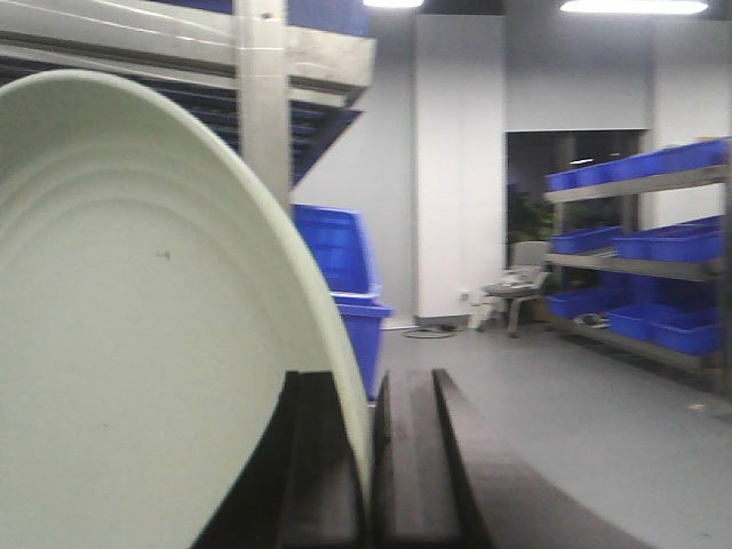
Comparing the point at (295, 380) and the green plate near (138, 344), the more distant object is the green plate near (138, 344).
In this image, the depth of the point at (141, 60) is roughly 774 millimeters.
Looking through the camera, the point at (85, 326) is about 167 millimeters away.
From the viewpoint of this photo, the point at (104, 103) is 149 millimeters away.
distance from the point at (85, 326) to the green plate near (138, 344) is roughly 20 millimeters
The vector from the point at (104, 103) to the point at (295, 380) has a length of 94 millimeters.
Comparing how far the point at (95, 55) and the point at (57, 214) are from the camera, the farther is the point at (95, 55).
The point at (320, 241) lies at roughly 1217 millimeters from the camera.
